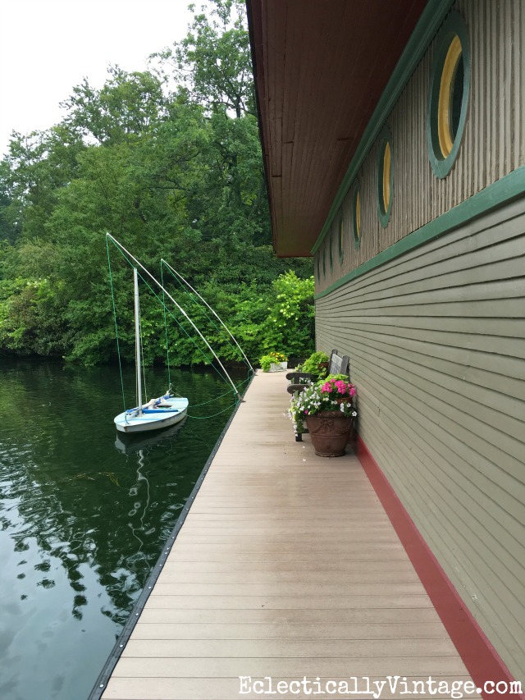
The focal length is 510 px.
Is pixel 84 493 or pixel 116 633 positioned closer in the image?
pixel 116 633

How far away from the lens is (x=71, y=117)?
43.4 meters

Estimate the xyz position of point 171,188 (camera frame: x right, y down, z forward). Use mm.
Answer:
(-5384, -9513, 30312)

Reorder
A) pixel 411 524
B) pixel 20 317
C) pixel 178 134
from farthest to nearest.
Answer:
pixel 20 317, pixel 178 134, pixel 411 524

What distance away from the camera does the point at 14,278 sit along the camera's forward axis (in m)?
41.8

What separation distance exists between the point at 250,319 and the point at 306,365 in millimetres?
14950

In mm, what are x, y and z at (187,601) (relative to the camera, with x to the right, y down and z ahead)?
(-522, 1752, 3582)

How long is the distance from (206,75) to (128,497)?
93.7 ft

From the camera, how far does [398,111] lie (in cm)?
447

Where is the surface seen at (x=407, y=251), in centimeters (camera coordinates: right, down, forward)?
(118, -80, 420)

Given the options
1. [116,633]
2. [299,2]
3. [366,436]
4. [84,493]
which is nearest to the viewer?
[299,2]

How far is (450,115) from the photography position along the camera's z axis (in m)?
3.27

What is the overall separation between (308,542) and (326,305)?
8.56 metres

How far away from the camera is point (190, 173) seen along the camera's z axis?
3162 centimetres

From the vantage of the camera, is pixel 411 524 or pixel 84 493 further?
pixel 84 493

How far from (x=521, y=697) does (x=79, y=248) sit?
2947 centimetres

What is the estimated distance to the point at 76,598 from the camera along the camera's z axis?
5617 millimetres

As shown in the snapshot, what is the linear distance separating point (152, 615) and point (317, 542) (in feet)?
5.33

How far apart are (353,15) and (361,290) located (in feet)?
12.3

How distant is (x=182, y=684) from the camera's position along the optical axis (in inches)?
109

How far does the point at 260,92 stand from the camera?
14.7 feet

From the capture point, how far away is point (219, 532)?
4797 millimetres

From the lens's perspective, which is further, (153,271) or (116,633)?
(153,271)
